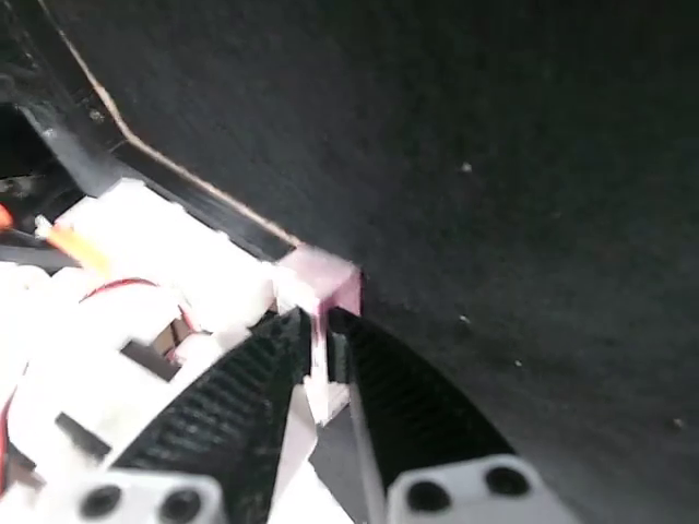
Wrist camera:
Q: Which is the more distant of point column 247, row 54 and point column 144, row 76? Tell me briefly.
A: Point column 144, row 76.
Q: Camera-to-point column 599, row 310 range? Roughly is fine. Answer in a sentence.
A: That's 9 centimeters.
Q: Which would the camera see as farther away: point column 216, row 471 or the small pink-and-white block located at column 329, row 278? Answer in a sentence.
A: The farther one is the small pink-and-white block located at column 329, row 278.
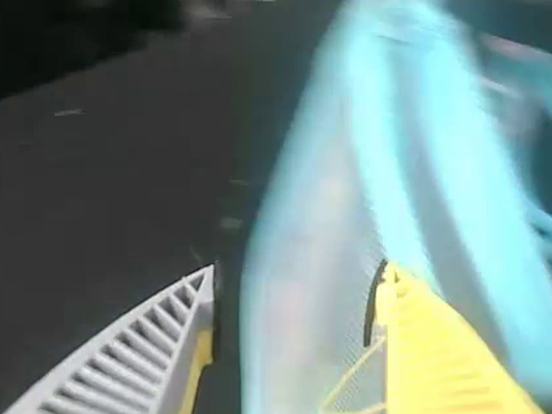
Q: Which is the more distant of point column 39, row 395 and point column 54, row 158? Tell me briefly.
A: Point column 54, row 158.
Q: Camera-to-point column 234, row 357 range? Roughly is fine. Answer in a sentence.
A: That's 35 centimeters.
Q: Which would the camera see as farther away: point column 151, row 322 or point column 215, row 99? Answer in a sentence.
A: The farther one is point column 215, row 99.
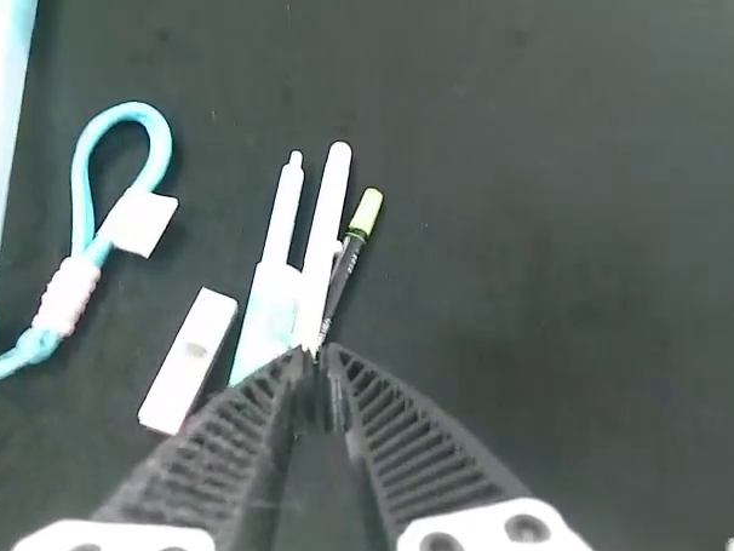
Q: Which is the more distant of point column 246, row 340 and point column 729, row 29? Tell me briefly.
A: Point column 729, row 29.
Q: Camera-to-pens located at column 317, row 245 range? Roughly is fine. Answer in a sentence.
A: That's 25 centimeters.
Q: Which would the camera see as farther away: point column 225, row 432 or point column 377, row 353? Answer in a sentence.
A: The farther one is point column 377, row 353.
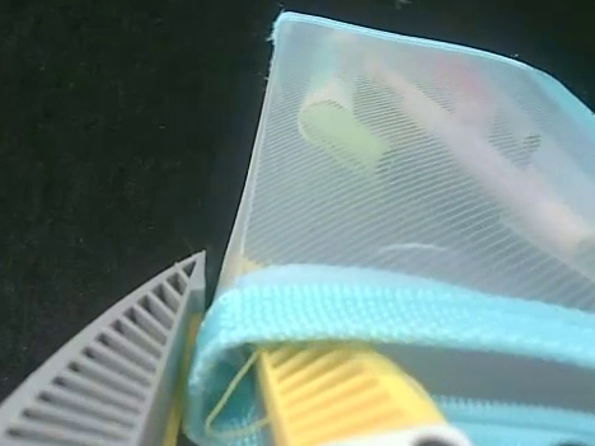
Q: Which is the more distant of the stationery located at column 479, row 170 and point column 254, row 73? Tell me briefly.
A: Point column 254, row 73.
Q: Camera-to-point column 146, row 15 range? Roughly is fine. Answer in a sentence.
A: That's 28 centimeters.
Q: Which would the camera see as farther away: point column 129, row 214 or point column 197, row 418? Answer in a sentence.
A: The farther one is point column 129, row 214.
